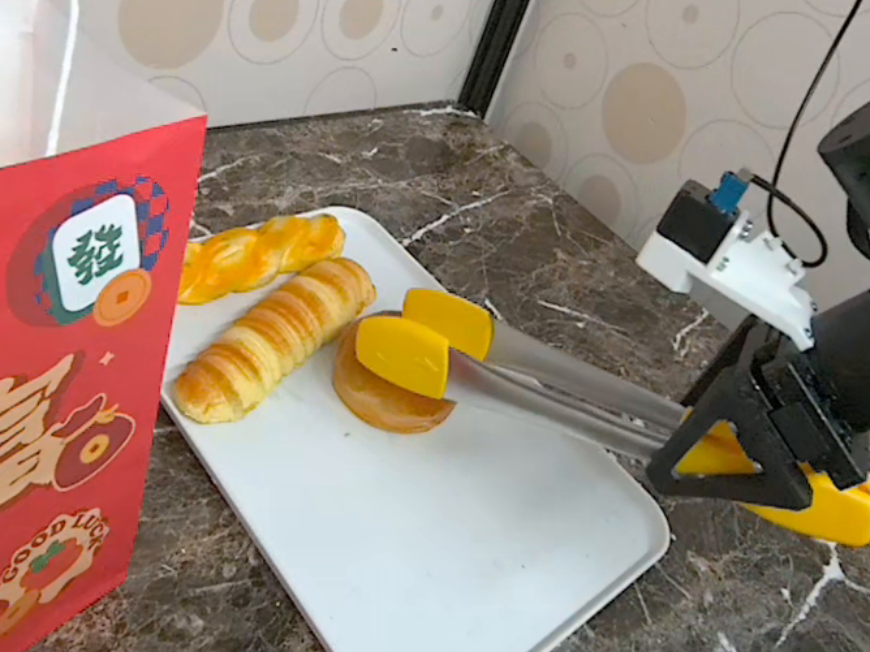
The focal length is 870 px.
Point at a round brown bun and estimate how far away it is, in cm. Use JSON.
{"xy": [383, 406], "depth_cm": 60.9}
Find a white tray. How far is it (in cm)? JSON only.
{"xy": [452, 542], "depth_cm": 55.0}
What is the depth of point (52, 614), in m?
0.429
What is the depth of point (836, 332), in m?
0.426
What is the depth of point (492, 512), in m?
0.579
